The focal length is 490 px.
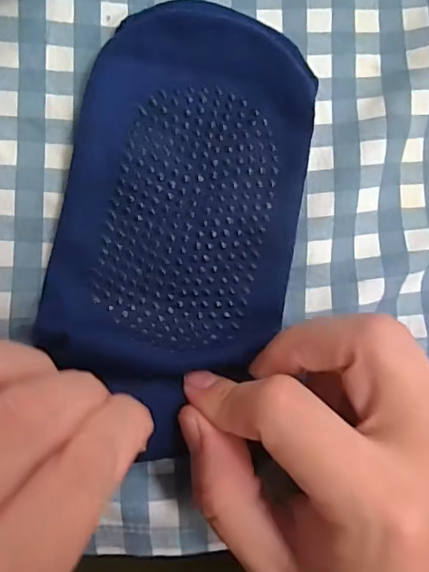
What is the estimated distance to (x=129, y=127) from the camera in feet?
0.551

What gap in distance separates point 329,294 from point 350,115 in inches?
2.78

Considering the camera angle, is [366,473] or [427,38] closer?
[366,473]

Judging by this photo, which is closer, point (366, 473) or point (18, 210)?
point (366, 473)

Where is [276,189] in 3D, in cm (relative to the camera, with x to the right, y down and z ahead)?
(2.3, -3.6, 17.9)

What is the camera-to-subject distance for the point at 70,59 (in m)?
0.170

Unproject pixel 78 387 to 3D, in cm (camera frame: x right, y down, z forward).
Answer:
(-3.6, 2.7, 13.0)

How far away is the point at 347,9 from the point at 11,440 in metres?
0.191

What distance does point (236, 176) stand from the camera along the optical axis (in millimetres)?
178

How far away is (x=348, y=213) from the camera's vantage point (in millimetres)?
191

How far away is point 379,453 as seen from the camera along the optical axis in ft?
0.452

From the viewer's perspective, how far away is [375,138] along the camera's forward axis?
0.187 metres

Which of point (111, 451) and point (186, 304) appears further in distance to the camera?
point (186, 304)

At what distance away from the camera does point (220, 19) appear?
0.169m

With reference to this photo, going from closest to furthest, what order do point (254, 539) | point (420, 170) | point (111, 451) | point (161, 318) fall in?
point (111, 451) → point (254, 539) → point (161, 318) → point (420, 170)

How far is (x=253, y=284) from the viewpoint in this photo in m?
0.183

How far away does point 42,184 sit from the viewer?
17.1 centimetres

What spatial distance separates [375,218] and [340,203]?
0.017m

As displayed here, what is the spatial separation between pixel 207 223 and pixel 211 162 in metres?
0.023

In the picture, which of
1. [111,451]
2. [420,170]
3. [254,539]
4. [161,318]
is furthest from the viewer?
[420,170]

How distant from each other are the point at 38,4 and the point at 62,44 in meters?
0.017

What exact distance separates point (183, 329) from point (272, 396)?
1.89 inches

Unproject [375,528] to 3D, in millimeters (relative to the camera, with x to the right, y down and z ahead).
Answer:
(39, 59, 131)
